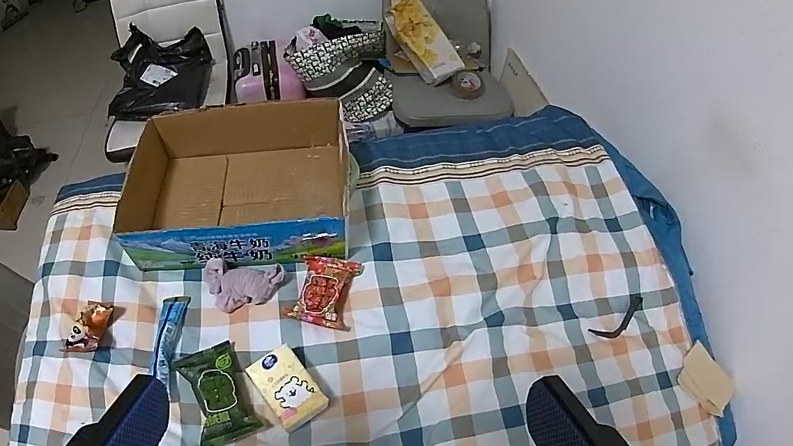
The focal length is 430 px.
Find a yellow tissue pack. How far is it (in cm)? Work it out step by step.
Pixel: (286, 385)
Edge pixels: (266, 402), (308, 373)
Span in the image = √((308 - 266)² + (402 - 373)²) = 51 px
True span ≈ 6.1 cm
Distance = focal length × true span / span in the image = 430 × 6.1 / 51 = 51.4 cm
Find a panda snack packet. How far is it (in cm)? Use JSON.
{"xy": [90, 327], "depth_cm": 53.1}
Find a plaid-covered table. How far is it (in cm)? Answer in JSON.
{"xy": [456, 340], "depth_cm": 56.7}
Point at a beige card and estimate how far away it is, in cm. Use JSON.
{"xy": [706, 378], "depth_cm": 50.1}
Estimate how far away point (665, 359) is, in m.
0.547
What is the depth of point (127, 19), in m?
1.207
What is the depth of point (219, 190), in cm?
70.6
